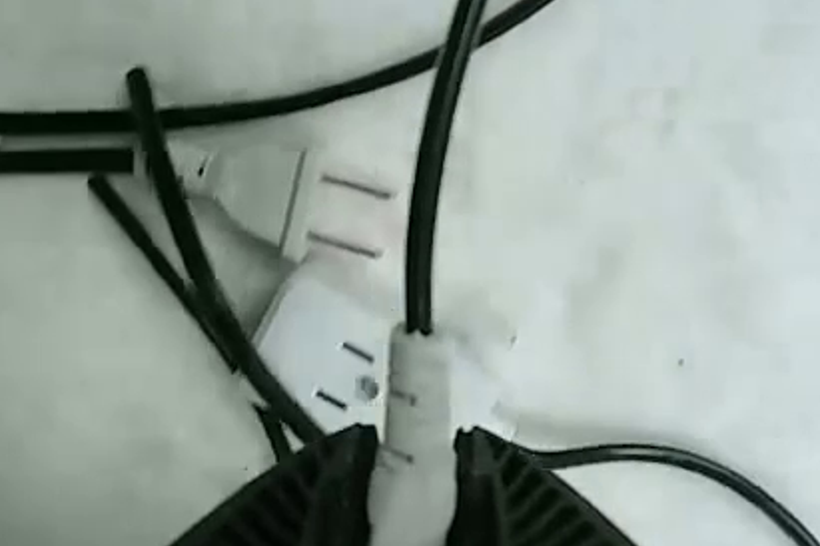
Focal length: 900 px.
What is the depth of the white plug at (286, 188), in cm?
17.3
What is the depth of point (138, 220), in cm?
18.9
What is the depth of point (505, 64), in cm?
17.8
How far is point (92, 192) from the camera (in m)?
0.187
